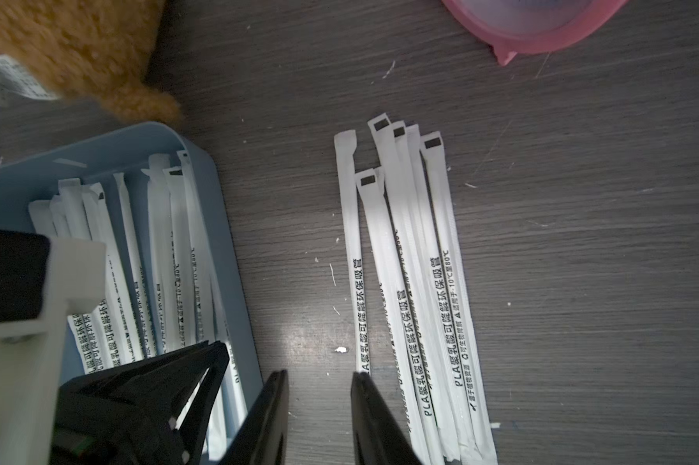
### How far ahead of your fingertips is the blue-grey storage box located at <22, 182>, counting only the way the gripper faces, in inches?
The forward distance from the fingertips along the gripper's pointing direction to the blue-grey storage box located at <22, 182> is 5.0 inches.

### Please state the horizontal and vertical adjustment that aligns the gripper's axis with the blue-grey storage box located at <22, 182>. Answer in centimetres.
The sideways and vertical offset from the gripper's axis to the blue-grey storage box located at <22, 182> is 23.0 centimetres left and 3.3 centimetres up.

